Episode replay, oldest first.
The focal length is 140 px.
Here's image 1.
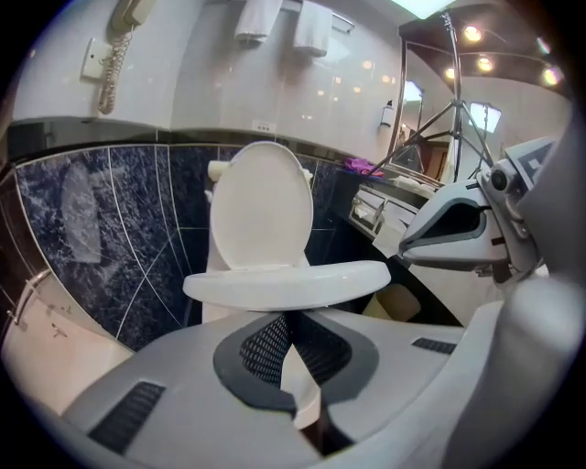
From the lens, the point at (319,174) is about 67.5 centimeters away.
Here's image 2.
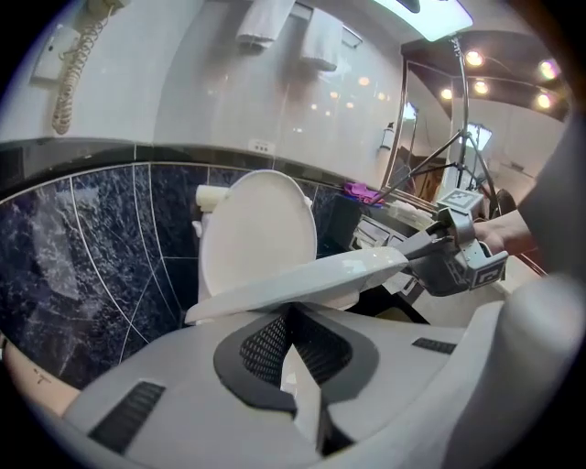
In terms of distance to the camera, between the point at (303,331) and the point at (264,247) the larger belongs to the point at (264,247).
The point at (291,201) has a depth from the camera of 40.0 centimeters.
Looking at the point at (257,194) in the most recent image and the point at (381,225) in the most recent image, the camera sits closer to the point at (257,194) in the most recent image.
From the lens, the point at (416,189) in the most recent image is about 68.4 centimeters away.
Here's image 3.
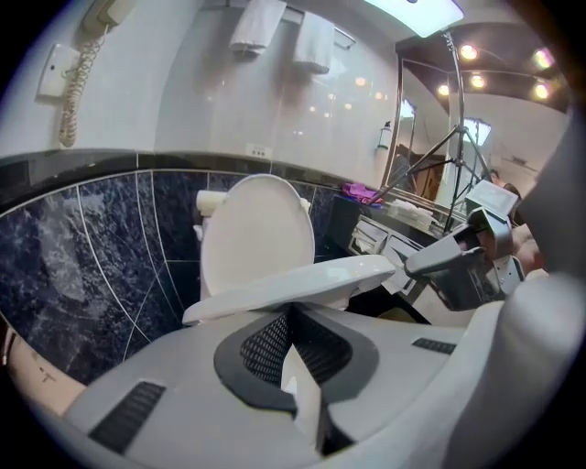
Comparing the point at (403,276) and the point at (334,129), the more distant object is the point at (334,129).
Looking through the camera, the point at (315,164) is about 57.9 centimeters away.
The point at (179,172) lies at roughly 41.0 centimeters from the camera.
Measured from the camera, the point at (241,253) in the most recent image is 38.8 centimeters away.
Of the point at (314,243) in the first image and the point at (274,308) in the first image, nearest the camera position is the point at (274,308) in the first image.
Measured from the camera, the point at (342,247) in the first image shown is 100.8 centimeters away.
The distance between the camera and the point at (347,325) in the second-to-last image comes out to 6.8 centimeters.
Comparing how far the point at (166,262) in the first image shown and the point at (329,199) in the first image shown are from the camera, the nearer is the point at (166,262) in the first image shown.
